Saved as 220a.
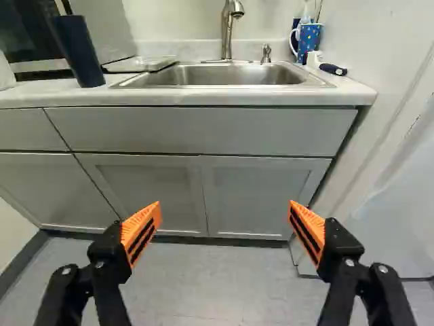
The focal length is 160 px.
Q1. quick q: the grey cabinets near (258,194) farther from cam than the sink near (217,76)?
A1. no

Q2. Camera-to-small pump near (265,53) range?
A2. approx. 28.6 in

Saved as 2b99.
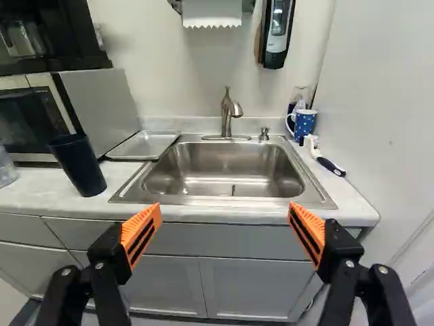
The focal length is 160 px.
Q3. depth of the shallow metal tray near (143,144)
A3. approx. 29.6 in

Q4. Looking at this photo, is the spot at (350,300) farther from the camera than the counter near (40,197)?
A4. no

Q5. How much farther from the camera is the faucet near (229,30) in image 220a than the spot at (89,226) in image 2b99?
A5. 8.6 in

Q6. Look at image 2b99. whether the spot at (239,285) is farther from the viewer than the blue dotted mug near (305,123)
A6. no

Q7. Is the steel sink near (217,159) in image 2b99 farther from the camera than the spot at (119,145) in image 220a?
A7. yes

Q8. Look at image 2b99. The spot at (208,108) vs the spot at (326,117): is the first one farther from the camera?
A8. yes

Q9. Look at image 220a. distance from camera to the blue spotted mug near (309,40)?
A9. approx. 25.3 in

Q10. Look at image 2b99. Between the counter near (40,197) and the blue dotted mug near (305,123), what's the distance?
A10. approx. 37.0 in

